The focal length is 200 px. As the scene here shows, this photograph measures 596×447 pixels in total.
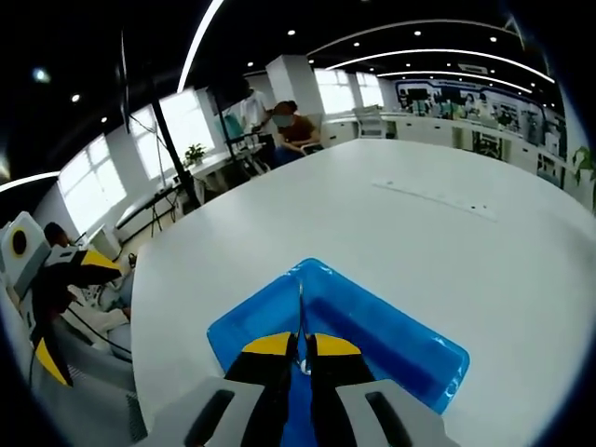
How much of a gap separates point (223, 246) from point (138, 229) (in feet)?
13.914

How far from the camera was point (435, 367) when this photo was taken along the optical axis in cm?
9.3

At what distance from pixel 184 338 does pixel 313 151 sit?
6.773 feet

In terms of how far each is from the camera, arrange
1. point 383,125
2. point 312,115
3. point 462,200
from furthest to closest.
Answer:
1. point 383,125
2. point 312,115
3. point 462,200

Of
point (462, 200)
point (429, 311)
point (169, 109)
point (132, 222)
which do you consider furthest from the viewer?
point (132, 222)

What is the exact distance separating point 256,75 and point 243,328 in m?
5.011

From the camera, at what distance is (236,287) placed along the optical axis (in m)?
0.254

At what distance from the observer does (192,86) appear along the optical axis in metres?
2.701

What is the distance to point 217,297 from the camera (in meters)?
0.244

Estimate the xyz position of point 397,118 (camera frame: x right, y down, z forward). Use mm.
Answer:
(1249, -1551, 1979)

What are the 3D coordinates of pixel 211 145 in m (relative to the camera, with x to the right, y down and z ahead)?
(-1.885, -1.962, 3.529)

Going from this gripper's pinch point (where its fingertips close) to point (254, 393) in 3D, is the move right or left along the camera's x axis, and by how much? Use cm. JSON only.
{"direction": "left", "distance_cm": 1.9}

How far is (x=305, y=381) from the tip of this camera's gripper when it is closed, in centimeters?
5.8

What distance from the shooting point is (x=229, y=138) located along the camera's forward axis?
1.539 m

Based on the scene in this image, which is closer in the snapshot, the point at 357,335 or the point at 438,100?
the point at 357,335

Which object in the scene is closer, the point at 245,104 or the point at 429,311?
the point at 429,311

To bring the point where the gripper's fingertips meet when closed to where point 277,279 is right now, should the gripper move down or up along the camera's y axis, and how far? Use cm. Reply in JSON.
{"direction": "up", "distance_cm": 2.4}

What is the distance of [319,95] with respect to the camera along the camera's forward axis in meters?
3.280

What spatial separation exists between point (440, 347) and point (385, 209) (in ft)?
0.888

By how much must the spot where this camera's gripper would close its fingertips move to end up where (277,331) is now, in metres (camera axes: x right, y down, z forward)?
(-0.028, 0.031, 0.055)

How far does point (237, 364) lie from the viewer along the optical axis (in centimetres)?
6.3

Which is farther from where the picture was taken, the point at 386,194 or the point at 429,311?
the point at 386,194

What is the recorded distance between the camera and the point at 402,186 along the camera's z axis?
0.380m

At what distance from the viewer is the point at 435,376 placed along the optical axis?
94 mm

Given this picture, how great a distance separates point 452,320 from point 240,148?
2355mm

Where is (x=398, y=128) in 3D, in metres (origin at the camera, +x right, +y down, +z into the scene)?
(1.270, -1.440, 2.043)

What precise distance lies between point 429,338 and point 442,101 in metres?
5.750
